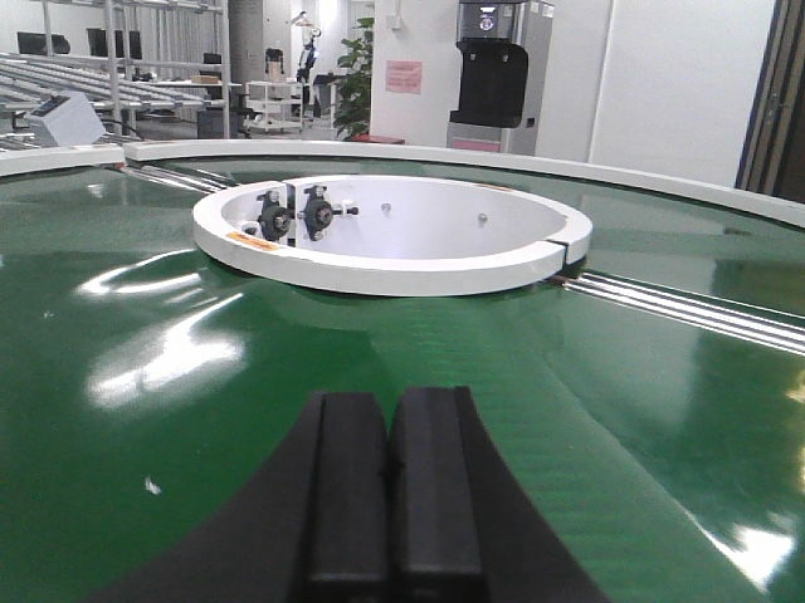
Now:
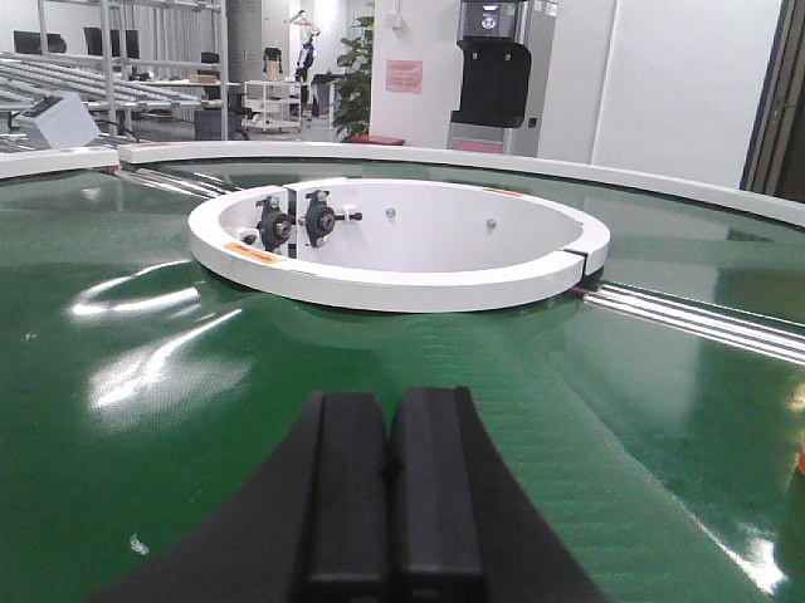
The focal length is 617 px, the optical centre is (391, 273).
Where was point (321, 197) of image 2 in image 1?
[319, 192]
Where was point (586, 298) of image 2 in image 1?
[567, 285]
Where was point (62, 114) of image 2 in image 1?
[69, 114]
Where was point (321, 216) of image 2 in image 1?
[319, 210]
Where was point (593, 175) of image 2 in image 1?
[583, 172]
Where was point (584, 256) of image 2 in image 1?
[565, 246]
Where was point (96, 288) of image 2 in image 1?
[105, 275]
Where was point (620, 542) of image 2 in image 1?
[579, 489]
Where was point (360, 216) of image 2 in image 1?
[356, 211]
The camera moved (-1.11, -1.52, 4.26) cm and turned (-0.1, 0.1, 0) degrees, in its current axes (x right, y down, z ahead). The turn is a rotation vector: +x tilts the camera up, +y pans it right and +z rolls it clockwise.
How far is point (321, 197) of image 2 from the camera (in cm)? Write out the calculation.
Same point in image 1: (319, 192)
Lens distortion: small
Without the rotation = (319, 192) rotated by (0.1, -0.1, 0) degrees = (318, 191)
Parallax in y = 191 - 197 = -6 px, too small to triangulate
Estimated depth ≈ 109.5 cm
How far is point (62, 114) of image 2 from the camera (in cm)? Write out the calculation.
Same point in image 1: (69, 114)
Lens distortion: small
Without the rotation = (69, 114) rotated by (0.1, -0.1, 0) degrees = (67, 113)
Parallax in x = 67 - 62 = 5 px, too small to triangulate
Estimated depth ≈ 161.4 cm
